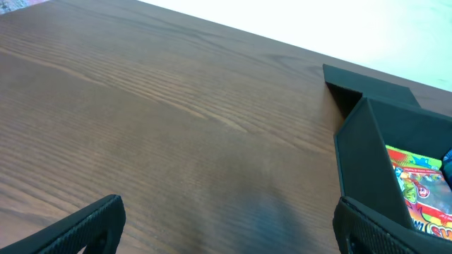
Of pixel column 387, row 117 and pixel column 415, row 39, pixel column 387, row 117 is lower.
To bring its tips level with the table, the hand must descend 13.7 cm.
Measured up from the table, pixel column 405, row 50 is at 5.5 cm.
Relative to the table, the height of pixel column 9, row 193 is 0.0 cm.
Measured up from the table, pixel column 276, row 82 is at 0.0 cm.
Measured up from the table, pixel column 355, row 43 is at 4.1 cm.
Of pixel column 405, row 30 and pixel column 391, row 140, pixel column 405, row 30 is higher.
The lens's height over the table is 22.8 cm.
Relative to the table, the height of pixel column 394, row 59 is 3.1 cm.
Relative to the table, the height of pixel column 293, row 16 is 5.9 cm.
